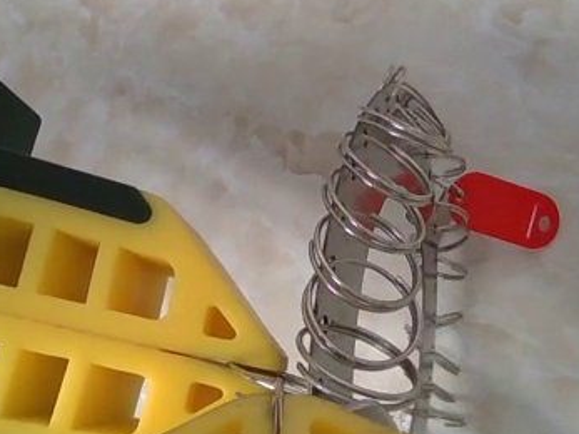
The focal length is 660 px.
1. Is the point at 289,39 nearer the camera than the point at 501,50, or is it the reverse?
point at 501,50
2. Guess how far the point at 468,431 is from the lens. Measure in mm. Digits only.
252
3. Which is nearer to us in this shot, the point at 399,344 or the point at 309,92?
point at 399,344
4. ok so the point at 374,75 and the point at 496,257, which one is further away from the camera in this shot
point at 374,75
5. How far is it from the point at 289,39 over to the point at 496,257 in mm? Digits only.
164
6. How far is the point at 468,431 away from the point at 399,344 in mm? Digits only.
42
7. How far does the point at 309,92 sit from the point at 501,50 in mm? Digits only.
95
